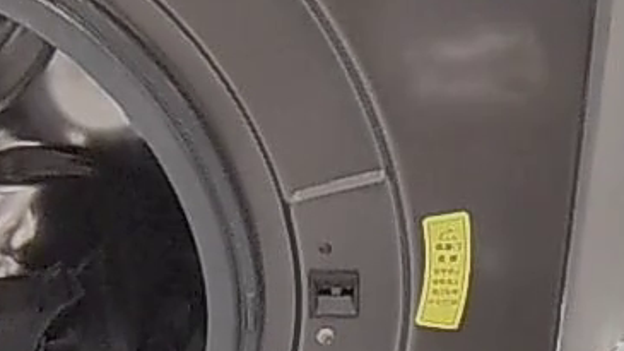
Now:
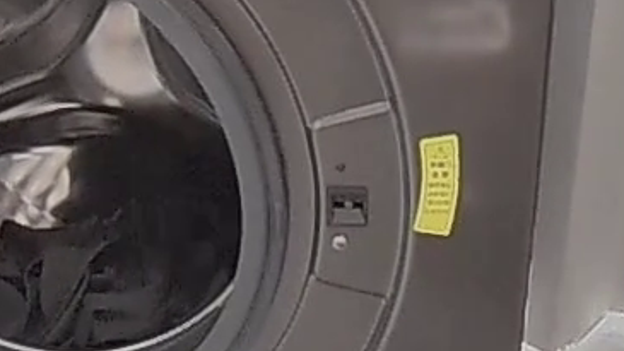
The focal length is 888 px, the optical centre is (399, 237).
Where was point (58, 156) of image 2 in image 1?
[21, 196]
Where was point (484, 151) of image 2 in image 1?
[502, 215]
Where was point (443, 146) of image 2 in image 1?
[451, 225]
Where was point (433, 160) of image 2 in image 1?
[439, 241]
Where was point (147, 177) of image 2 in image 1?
[117, 219]
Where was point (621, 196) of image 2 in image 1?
out of view
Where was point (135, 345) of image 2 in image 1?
out of view
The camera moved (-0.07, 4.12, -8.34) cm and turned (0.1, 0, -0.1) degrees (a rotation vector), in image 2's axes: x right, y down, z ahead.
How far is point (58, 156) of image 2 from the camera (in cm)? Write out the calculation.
Same point in image 1: (21, 196)
Lens distortion: too large to triangulate
Depth by eye ≈ 77.2 cm
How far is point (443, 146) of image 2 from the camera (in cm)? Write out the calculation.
Same point in image 1: (451, 225)
Lens distortion: small
With the camera's turn undone = (451, 225) rotated by (-0.1, 0, 0.1) degrees = (451, 227)
Parallax in y = 227 − 146 = 81 px
Pixels from centre = 227 − 237 = -10 px
Depth = (focal length × move down − pixels from centre × move ahead) / parallax = (888 × 4.12 − (-10) × (-8.34)) / 81 = (3658.56 − 83.4) / 81 = 3575.16 / 81 = 44.1 cm
